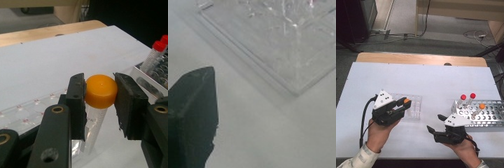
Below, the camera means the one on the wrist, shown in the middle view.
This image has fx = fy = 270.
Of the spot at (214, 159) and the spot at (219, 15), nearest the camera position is the spot at (214, 159).
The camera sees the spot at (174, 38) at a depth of 27.2cm.
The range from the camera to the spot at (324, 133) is 19.1cm.
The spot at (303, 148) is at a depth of 18.7cm.
